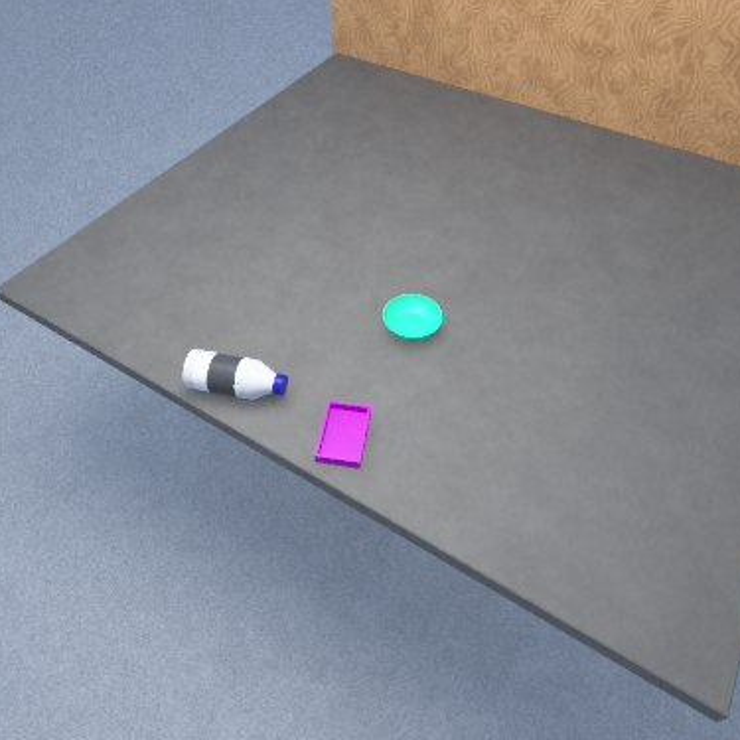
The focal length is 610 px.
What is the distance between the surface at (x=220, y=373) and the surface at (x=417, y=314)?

33.3 cm

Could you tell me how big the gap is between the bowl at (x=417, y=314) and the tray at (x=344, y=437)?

13.6 cm

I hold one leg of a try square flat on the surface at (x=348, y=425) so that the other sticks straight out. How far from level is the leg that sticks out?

90°

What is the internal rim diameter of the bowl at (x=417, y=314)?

9.0 cm

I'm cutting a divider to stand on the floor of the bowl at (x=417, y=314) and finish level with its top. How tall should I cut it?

2.1 cm

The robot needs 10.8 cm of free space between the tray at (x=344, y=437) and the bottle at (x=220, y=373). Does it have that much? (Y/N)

N

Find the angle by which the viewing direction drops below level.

51°

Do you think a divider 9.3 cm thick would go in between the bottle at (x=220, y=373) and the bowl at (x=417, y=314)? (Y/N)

Y

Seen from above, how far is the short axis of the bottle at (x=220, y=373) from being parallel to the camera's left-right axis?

78°

